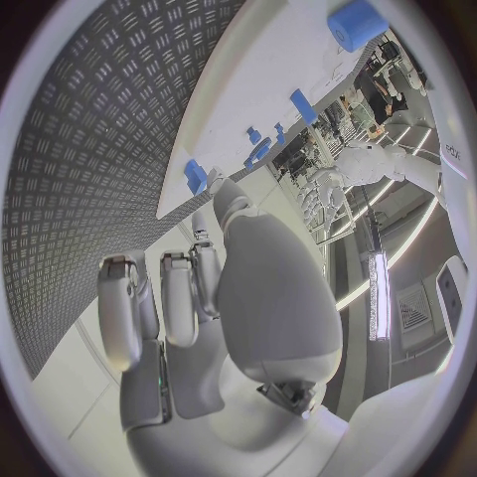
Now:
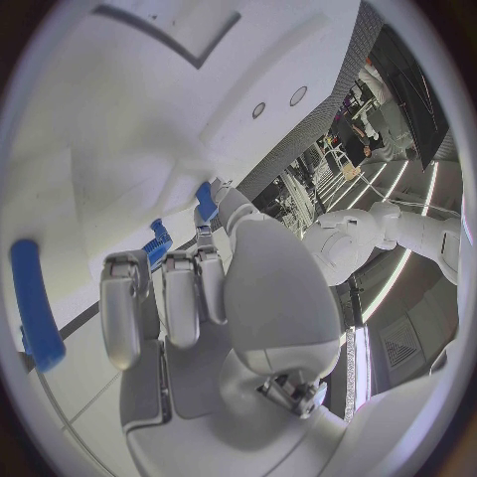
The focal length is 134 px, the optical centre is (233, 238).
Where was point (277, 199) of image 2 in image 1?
[302, 149]
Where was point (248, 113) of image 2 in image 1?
[324, 84]
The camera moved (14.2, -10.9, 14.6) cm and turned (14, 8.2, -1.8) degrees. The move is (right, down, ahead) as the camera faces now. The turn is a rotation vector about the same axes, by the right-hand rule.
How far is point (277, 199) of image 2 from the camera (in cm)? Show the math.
In image 1: (302, 149)
Lens distortion: too large to triangulate
Estimated depth: about 162.6 cm
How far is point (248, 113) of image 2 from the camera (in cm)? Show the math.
In image 1: (324, 84)
Lens distortion: too large to triangulate
Estimated depth: about 8.4 cm
